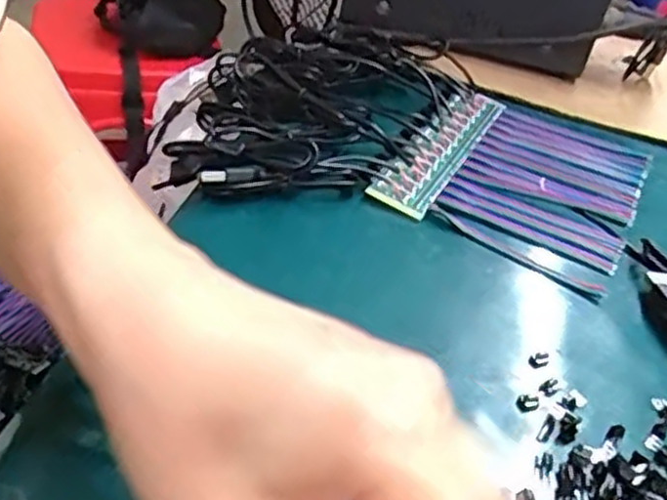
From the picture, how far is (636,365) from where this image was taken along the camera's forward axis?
0.317 meters

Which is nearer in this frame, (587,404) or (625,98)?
(587,404)

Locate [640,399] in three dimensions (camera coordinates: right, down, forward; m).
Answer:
(0.121, 0.059, 0.305)

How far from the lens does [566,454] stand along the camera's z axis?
0.911 ft

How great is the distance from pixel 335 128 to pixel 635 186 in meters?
0.174

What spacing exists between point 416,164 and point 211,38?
76.3cm

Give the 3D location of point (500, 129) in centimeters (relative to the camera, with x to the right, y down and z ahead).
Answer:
(10.3, -7.4, 47.2)

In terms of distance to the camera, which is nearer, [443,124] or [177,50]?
[443,124]

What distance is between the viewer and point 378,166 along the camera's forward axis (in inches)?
15.40

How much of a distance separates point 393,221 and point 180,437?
23.6 cm

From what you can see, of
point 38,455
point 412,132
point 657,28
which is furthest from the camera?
point 657,28

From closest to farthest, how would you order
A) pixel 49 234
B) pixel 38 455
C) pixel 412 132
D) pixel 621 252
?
pixel 49 234
pixel 38 455
pixel 621 252
pixel 412 132

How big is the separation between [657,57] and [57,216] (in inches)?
18.74

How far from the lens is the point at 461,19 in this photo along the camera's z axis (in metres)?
0.530

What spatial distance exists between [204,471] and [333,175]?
23.9cm

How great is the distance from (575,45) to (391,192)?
0.214 m

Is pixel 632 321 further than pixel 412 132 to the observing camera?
No

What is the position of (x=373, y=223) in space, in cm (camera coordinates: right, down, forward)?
(2.0, -1.4, 38.3)

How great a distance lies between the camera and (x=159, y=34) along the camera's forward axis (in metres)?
1.031

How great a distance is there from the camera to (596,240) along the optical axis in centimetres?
39.1

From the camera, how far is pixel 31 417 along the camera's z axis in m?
0.260

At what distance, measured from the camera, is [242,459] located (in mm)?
157

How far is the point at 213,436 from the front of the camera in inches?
6.23
